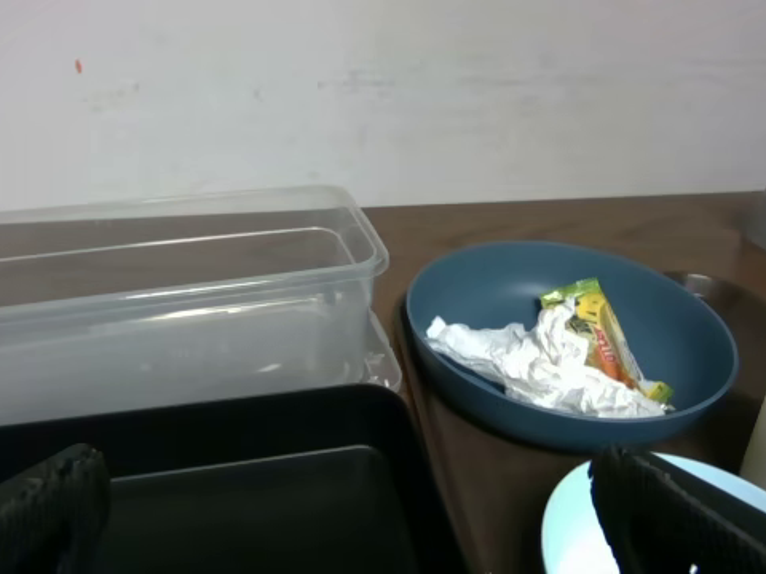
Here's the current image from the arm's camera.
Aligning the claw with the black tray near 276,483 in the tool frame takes 3.8 centimeters left and 14.8 centimeters down.
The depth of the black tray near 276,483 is 28.2 centimeters.
